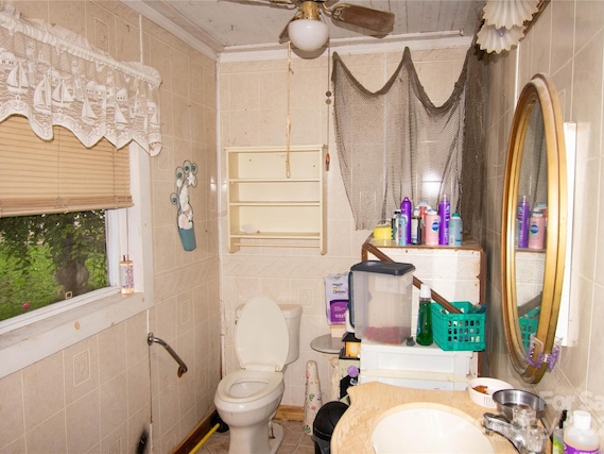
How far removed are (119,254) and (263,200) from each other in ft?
3.52

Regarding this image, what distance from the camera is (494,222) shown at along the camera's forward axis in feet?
6.40

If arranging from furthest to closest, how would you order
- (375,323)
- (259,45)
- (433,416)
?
1. (259,45)
2. (375,323)
3. (433,416)

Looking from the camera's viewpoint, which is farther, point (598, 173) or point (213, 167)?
point (213, 167)

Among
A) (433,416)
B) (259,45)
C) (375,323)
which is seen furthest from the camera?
(259,45)

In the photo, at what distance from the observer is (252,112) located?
2.95 metres

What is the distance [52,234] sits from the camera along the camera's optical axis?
181 cm

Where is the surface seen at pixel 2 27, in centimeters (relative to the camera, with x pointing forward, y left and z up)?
(141, 95, 63)

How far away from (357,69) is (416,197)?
934mm

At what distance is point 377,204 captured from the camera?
253 cm

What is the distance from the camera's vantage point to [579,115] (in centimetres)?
102

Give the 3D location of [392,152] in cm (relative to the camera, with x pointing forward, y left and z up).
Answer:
(246, -50, 42)

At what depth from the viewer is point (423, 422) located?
130 cm

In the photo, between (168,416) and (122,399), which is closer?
(122,399)

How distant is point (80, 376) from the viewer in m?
1.80

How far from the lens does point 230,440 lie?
8.24 feet

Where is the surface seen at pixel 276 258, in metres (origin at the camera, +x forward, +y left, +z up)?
(2.98, 0.17, -0.21)

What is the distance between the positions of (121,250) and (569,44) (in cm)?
197

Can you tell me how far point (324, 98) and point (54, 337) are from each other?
78.9 inches

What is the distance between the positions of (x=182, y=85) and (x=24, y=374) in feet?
5.47

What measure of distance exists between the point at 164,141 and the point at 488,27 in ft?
5.39

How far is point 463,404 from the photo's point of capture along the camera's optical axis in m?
1.33

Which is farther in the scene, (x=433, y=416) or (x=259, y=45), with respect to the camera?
(x=259, y=45)
